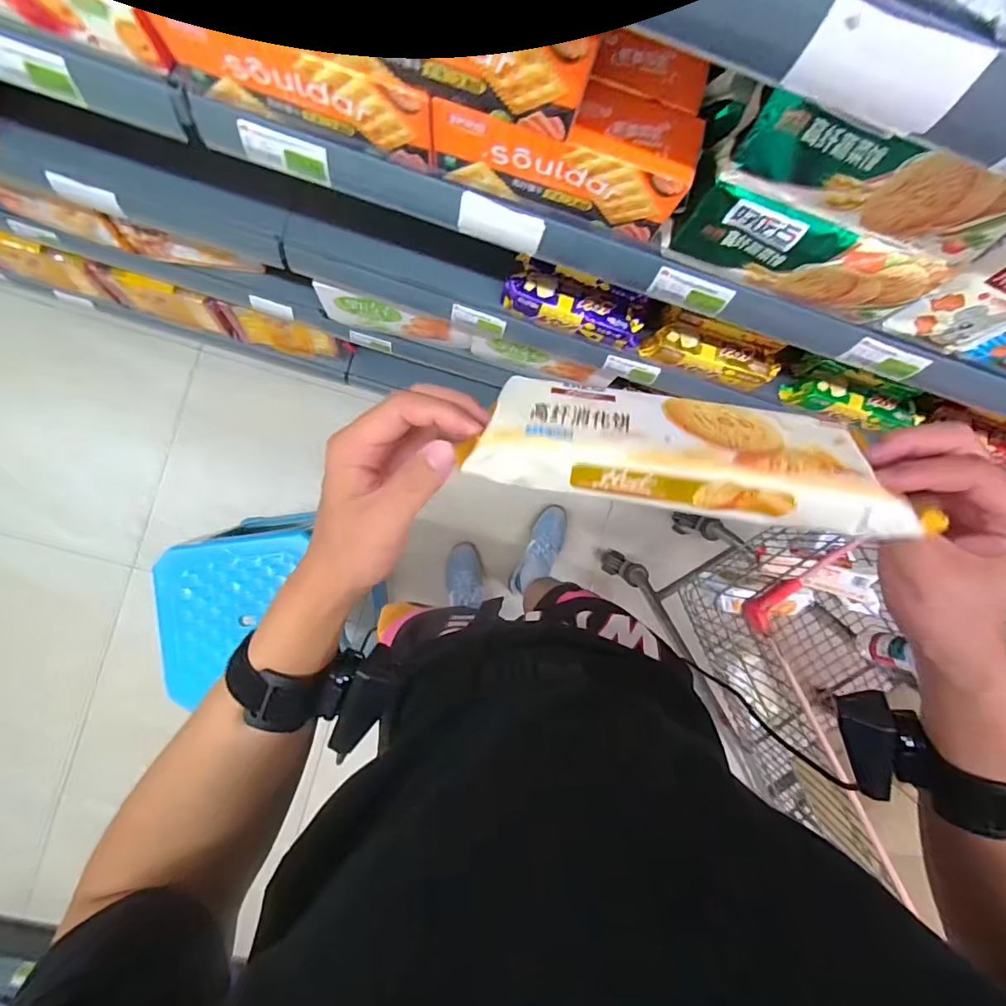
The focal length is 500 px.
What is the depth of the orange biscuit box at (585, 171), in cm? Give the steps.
Edges: (431, 105), (692, 183)
Physical size ≈ 23.2 cm
Size in pixels = √((692 − 431)² + (183 − 105)²) = 272 px
Distance from the camera = focal length × physical size ÷ size in pixels = 500 × 23.2 ÷ 272 = 42.6 cm
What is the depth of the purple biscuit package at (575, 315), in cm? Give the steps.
Edges: (503, 286), (650, 331)
Physical size ≈ 21.0 cm
Size in pixels = √((650 − 503)² + (331 − 286)²) = 154 px
Distance from the camera = focal length × physical size ÷ size in pixels = 500 × 21.0 ÷ 154 = 68.2 cm
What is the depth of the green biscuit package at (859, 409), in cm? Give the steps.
Edges: (780, 387), (919, 424)
Physical size ≈ 20.5 cm
Size in pixels = √((919 − 780)² + (424 − 387)²) = 144 px
Distance from the camera = focal length × physical size ÷ size in pixels = 500 × 20.5 ÷ 144 = 71.2 cm
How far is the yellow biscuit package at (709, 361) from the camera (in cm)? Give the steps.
Edges: (650, 336), (776, 378)
Physical size ≈ 18.6 cm
Size in pixels = √((776 − 650)² + (378 − 336)²) = 133 px
Distance from the camera = focal length × physical size ÷ size in pixels = 500 × 18.6 ÷ 133 = 69.9 cm
